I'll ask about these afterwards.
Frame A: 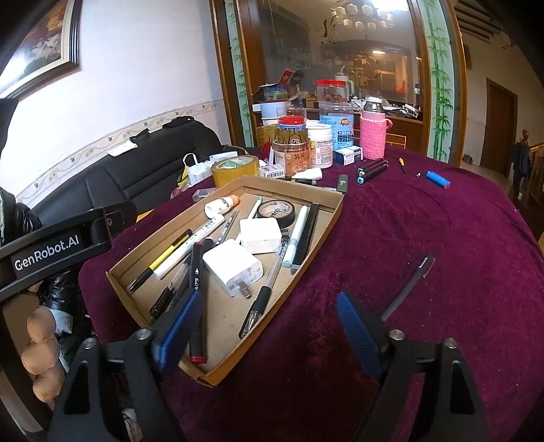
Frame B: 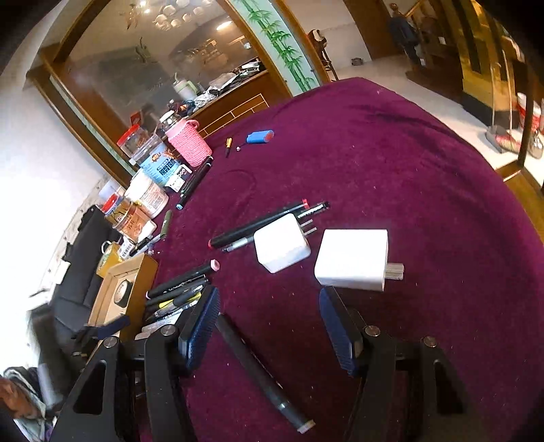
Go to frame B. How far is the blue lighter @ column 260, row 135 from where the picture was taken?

The estimated depth of the blue lighter @ column 260, row 135 from the camera is 434 millimeters.

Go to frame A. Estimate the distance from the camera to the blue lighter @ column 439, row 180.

From the lens, the blue lighter @ column 439, row 180 is about 383 millimeters away.

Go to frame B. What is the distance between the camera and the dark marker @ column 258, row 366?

The photo places the dark marker @ column 258, row 366 at a depth of 152 millimeters.

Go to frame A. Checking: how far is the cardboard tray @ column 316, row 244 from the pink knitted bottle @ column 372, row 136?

As the crow flies, the cardboard tray @ column 316, row 244 to the pink knitted bottle @ column 372, row 136 is 448 millimeters.

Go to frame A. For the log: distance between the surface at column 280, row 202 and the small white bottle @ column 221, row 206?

The segment joining the surface at column 280, row 202 and the small white bottle @ column 221, row 206 has a length of 99 millimeters.

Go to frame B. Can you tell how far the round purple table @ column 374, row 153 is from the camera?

The distance between the lens and the round purple table @ column 374, row 153 is 247 millimeters.

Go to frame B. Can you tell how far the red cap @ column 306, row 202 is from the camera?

Seen from the camera, the red cap @ column 306, row 202 lies at a depth of 237 millimeters.

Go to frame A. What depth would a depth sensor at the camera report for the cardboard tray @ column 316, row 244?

The z-distance from the camera to the cardboard tray @ column 316, row 244 is 221 millimeters.

